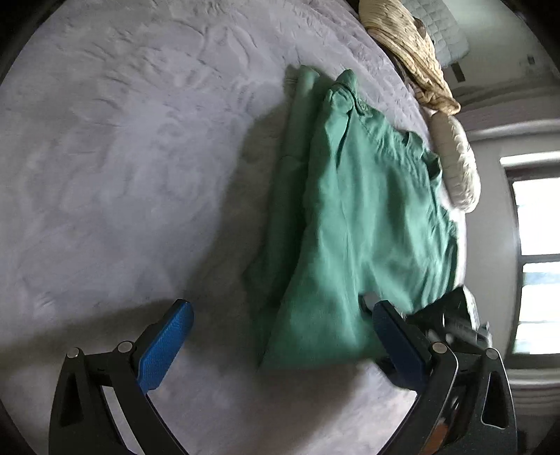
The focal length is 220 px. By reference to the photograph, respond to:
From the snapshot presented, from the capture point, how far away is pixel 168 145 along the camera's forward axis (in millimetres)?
103

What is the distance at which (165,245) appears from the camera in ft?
0.335

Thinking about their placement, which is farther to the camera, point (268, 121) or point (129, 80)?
point (268, 121)

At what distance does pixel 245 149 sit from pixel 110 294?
11.8 cm

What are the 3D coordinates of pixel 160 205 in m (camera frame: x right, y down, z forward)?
(-0.063, -0.016, 0.101)

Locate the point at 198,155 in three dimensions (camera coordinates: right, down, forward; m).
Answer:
(-0.048, -0.048, 0.114)

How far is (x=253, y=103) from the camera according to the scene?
0.136 meters

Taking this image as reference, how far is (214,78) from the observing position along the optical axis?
0.118 meters

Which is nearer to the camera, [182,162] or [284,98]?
[182,162]

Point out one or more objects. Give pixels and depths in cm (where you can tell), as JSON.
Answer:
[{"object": "folded green garment", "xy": [357, 224]}, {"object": "bed", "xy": [123, 158], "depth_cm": 8.8}]

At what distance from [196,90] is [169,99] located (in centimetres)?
2.0

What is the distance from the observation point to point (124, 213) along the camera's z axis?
89mm

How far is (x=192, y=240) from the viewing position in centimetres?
11.1

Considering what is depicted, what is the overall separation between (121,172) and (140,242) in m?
0.039

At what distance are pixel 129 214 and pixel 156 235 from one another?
1.9 cm

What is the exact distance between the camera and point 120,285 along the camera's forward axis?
0.282 feet

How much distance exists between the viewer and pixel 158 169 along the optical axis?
0.329ft
